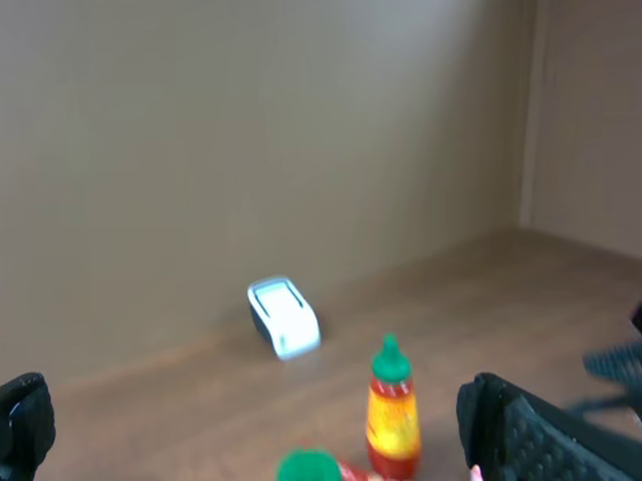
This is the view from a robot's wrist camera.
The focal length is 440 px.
Compute the lateral displacement of the bottle at [392, 433] from the center of the fingertips. (Unit: centimeters) Round it.
right by 14 cm
Robot self-check: advance 60 cm in gripper direction; still short of the bottle at [392, 433]? (Y/N)
N
